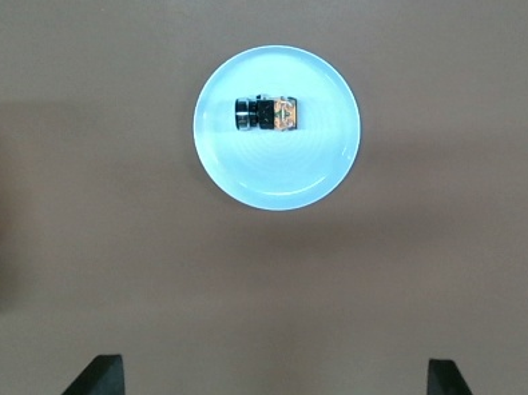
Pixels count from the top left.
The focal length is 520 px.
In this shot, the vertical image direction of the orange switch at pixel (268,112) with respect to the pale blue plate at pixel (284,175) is up.
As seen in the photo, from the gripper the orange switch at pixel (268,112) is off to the left.
